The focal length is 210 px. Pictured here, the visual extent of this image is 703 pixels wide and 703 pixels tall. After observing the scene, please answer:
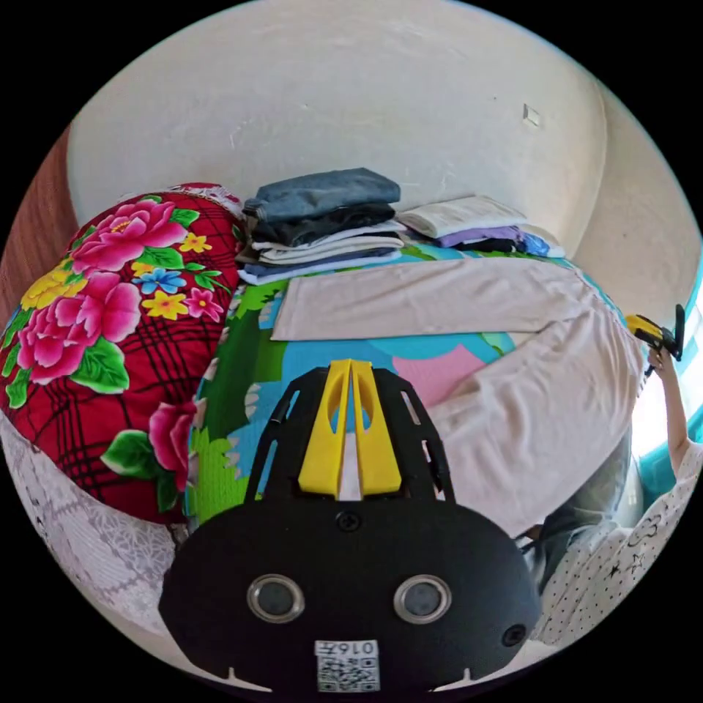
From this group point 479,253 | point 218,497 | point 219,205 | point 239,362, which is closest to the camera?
point 218,497

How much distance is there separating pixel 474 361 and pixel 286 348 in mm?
346

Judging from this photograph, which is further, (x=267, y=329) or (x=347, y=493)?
(x=267, y=329)

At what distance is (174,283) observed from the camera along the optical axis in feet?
0.968

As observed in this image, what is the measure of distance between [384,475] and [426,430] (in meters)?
0.026

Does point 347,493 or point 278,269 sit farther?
point 278,269

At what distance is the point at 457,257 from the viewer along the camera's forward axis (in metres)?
0.607

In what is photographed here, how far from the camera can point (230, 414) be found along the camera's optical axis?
0.280 meters

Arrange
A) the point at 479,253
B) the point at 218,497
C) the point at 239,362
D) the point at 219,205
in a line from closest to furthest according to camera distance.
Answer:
the point at 218,497
the point at 239,362
the point at 219,205
the point at 479,253

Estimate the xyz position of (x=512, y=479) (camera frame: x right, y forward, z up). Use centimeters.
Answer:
(23.6, 22.3, -17.9)

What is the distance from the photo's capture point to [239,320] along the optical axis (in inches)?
16.42

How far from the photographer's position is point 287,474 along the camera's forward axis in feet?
0.205

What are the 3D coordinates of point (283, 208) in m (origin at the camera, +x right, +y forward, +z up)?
(-0.175, 0.410, 0.369)

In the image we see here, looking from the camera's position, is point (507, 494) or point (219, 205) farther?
point (219, 205)

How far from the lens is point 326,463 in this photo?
0.067 metres

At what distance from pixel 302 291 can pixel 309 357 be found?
0.658 feet

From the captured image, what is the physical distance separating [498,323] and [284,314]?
0.477 m

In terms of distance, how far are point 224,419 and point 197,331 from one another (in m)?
0.159

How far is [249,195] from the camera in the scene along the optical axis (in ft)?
2.046

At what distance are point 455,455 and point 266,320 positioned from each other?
1.405 ft

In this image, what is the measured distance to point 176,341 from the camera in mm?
250

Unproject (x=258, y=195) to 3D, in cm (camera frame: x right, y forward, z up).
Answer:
(-31.1, 50.3, 53.2)

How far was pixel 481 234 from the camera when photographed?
0.607 metres
